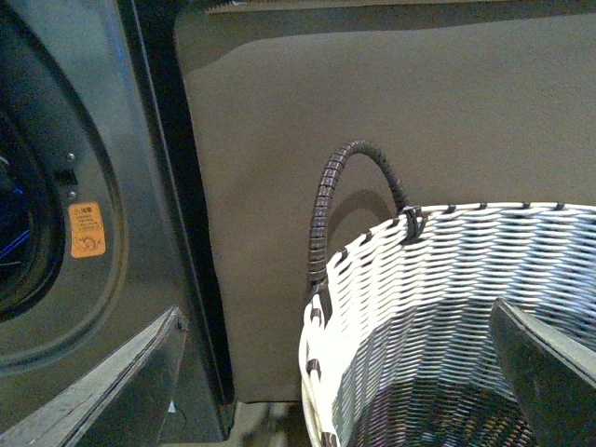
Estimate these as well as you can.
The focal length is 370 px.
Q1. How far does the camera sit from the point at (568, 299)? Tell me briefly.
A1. Its depth is about 0.372 m.

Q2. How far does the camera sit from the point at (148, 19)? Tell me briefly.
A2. Its depth is about 0.282 m.

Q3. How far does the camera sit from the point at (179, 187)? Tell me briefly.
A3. Its depth is about 0.350 m.

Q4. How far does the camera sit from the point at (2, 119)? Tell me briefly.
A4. Its depth is about 0.301 m.

